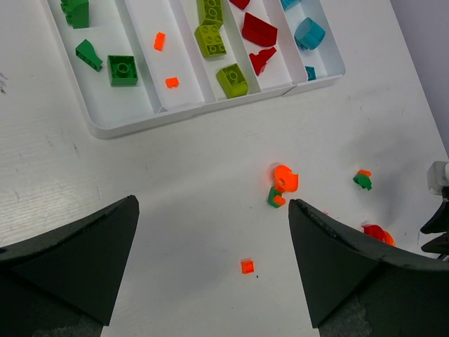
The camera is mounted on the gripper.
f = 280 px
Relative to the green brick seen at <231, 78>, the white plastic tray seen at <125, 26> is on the left in the image.
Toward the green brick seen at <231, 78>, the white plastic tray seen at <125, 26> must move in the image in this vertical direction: down.
